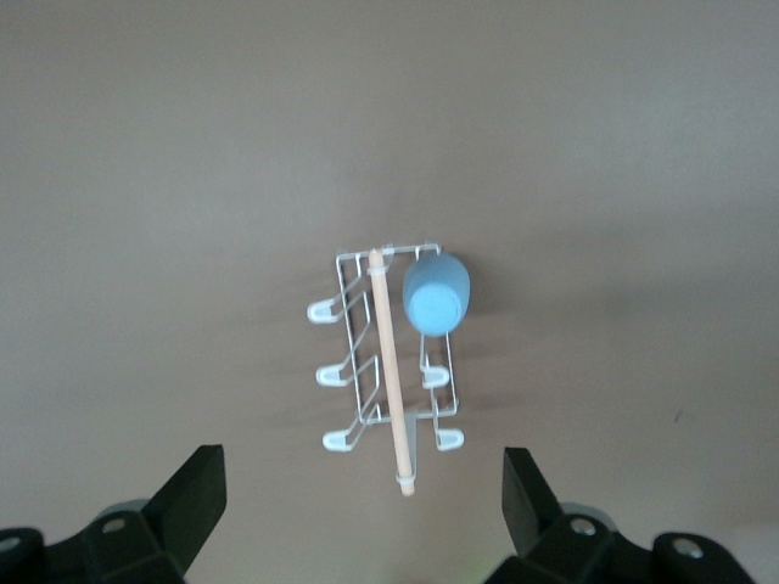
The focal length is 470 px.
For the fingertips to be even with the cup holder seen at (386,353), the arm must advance 29.1 cm.
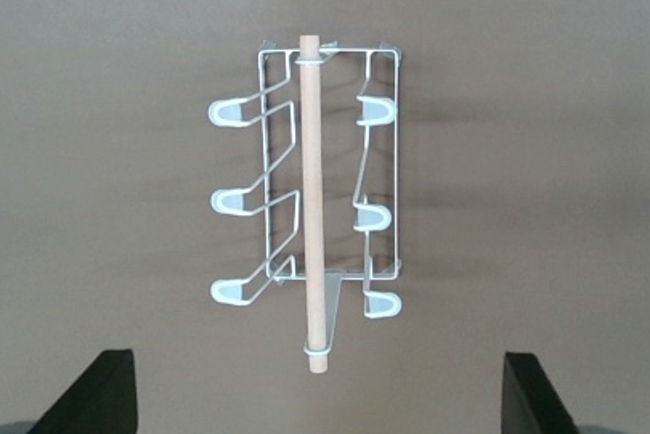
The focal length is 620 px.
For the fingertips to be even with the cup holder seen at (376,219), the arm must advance 29.6 cm.
